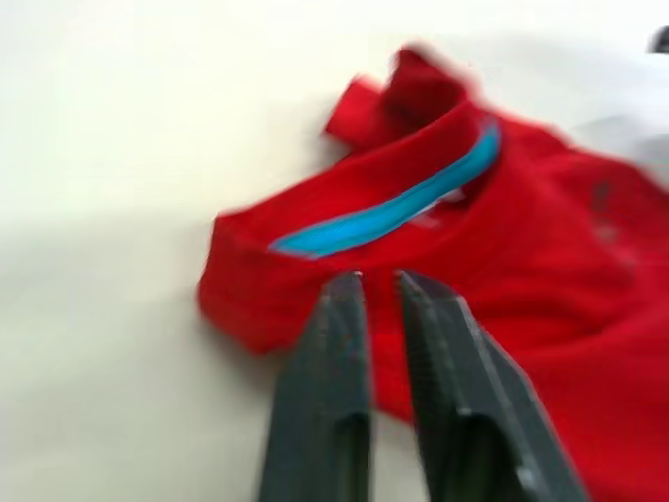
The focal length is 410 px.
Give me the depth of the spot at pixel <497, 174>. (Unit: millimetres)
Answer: 165 mm from the camera.
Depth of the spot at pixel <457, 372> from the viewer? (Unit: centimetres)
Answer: Around 6.3 cm.
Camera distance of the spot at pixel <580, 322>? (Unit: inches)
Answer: 6.0 in.
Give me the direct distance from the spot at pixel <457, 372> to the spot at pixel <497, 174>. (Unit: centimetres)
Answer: They're about 12.3 cm apart.
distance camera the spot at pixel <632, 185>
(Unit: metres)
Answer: About 0.207 m from the camera.
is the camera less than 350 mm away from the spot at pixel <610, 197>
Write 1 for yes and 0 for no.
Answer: 1
